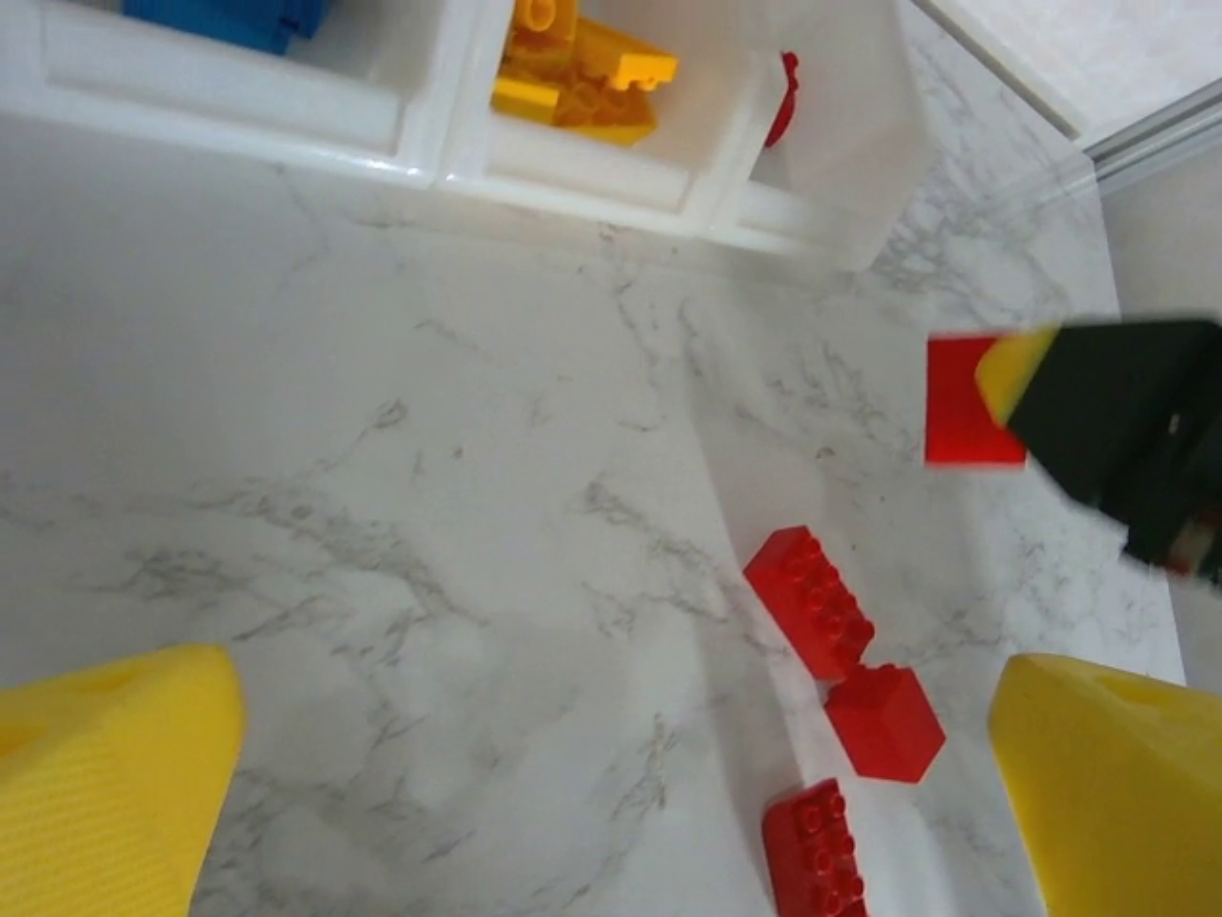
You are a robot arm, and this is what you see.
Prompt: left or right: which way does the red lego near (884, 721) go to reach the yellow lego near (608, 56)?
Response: Left.

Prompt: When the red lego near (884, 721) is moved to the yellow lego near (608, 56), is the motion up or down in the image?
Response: Up.

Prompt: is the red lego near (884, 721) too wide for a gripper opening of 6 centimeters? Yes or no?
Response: No.

